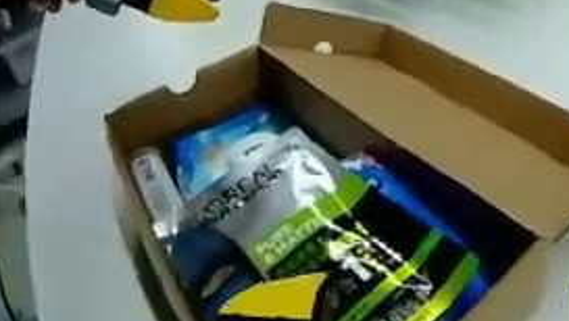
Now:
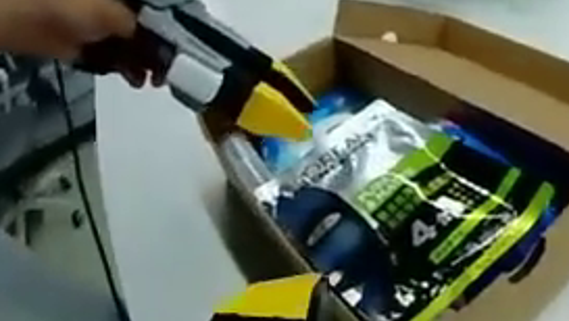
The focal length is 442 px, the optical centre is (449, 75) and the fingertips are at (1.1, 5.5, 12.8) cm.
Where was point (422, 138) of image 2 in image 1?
[333, 181]
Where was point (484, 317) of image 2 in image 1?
out of view
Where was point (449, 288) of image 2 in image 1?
out of view
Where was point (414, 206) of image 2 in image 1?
[317, 264]
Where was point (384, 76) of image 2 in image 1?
[308, 96]
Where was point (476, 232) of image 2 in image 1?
[384, 306]
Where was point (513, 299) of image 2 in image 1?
out of view
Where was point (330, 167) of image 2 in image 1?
[233, 205]
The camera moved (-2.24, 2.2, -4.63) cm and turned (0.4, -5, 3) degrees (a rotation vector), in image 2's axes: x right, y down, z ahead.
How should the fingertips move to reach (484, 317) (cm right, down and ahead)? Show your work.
In image 1: out of view, so can't triangulate
Estimated depth: about 18.4 cm
Right of the camera: about 1.7 cm
Down from the camera: about 11.3 cm
Offset = (right, down, depth) - fingertips = (1.7, 11.3, 18.4) - (1.1, 5.5, 12.8) = (0.6, 5.8, 5.6) cm
Is that point where the fingertips would close? no
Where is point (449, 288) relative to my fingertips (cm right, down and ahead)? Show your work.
In image 1: out of view, so can't triangulate
Estimated depth: about 19.5 cm
Right of the camera: about 0.0 cm
Down from the camera: about 10.2 cm
Offset = (right, down, depth) - fingertips = (0.0, 10.2, 19.5) - (1.1, 5.5, 12.8) = (-1.1, 4.7, 6.7) cm
Is that point where the fingertips would close? no
